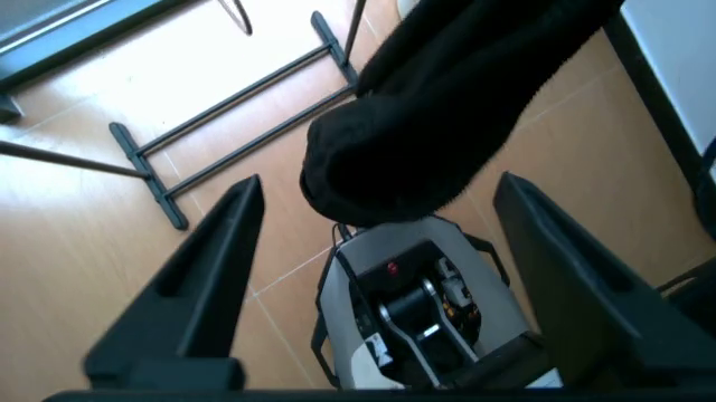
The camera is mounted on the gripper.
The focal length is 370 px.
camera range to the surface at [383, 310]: 106.3 cm.
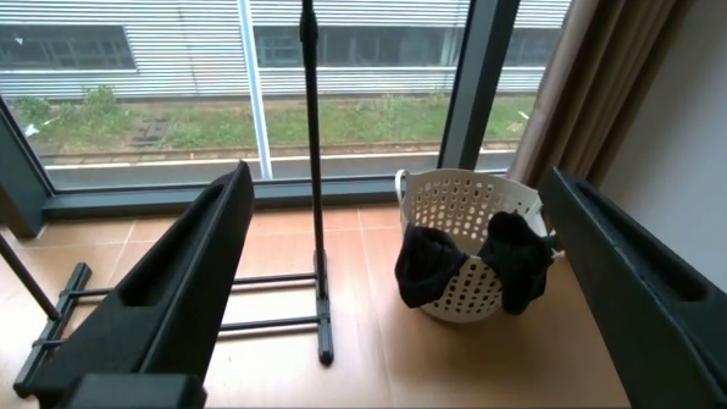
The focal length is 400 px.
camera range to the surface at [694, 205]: 100.9 cm.
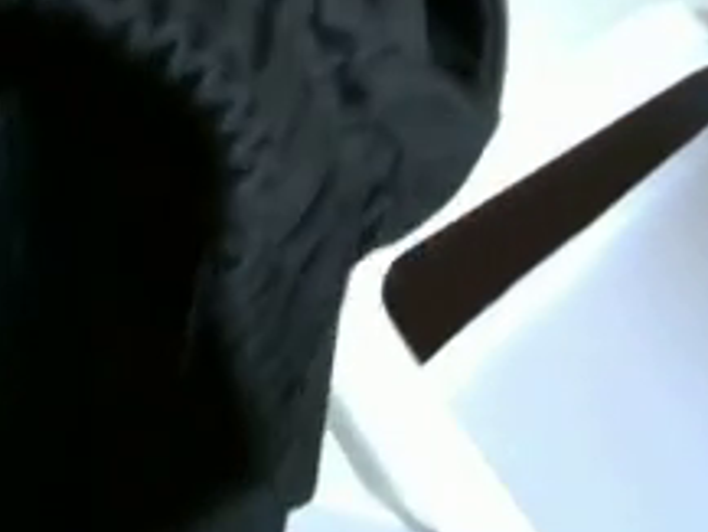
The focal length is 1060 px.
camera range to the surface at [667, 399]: 62.4 cm.
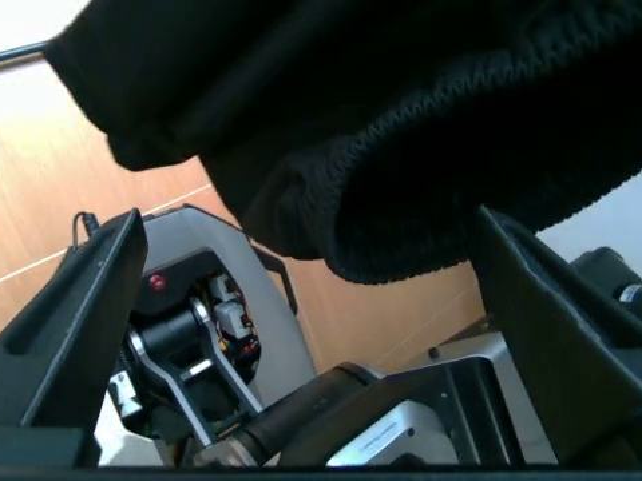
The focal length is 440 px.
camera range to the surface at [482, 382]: 41.6 cm.
